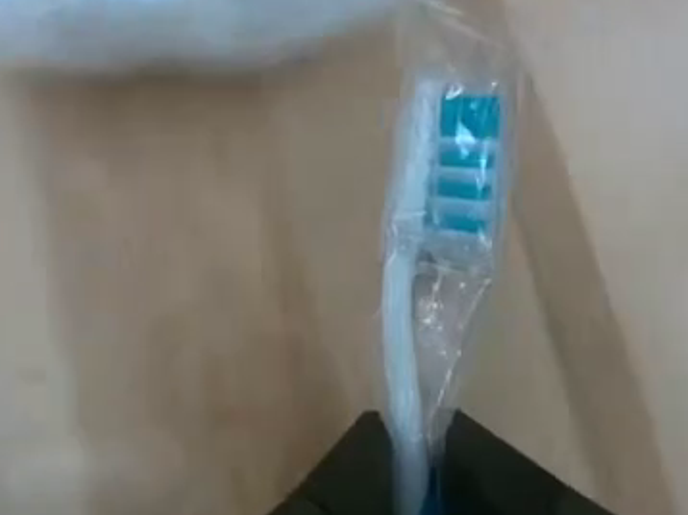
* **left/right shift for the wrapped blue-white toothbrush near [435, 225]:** 0.4 cm to the right
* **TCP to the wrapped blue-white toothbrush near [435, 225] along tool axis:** 1.8 cm
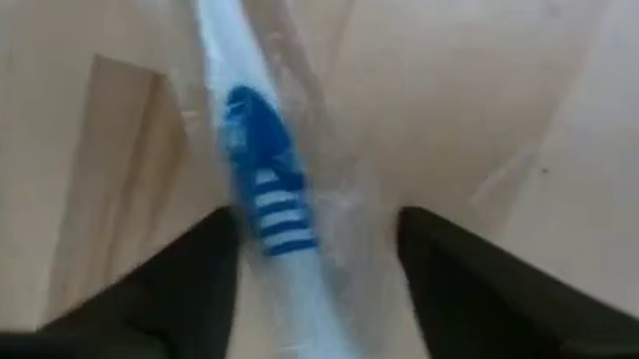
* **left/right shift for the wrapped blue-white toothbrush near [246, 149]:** 1.6 cm to the left
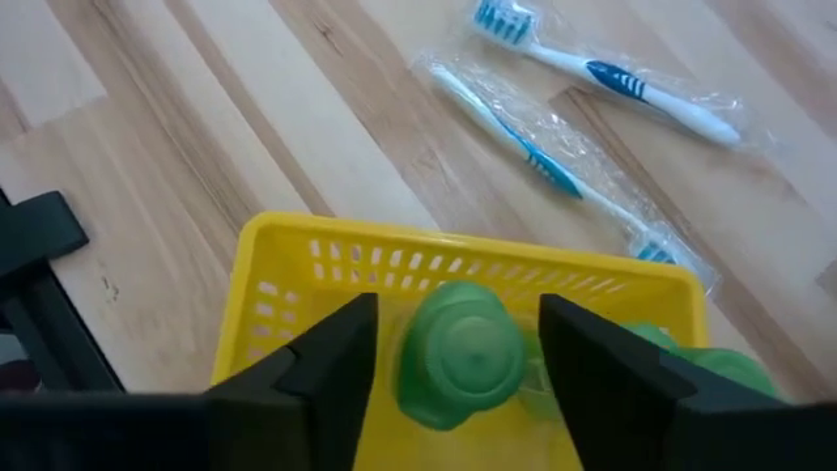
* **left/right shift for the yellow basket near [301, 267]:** 5.7 cm to the left
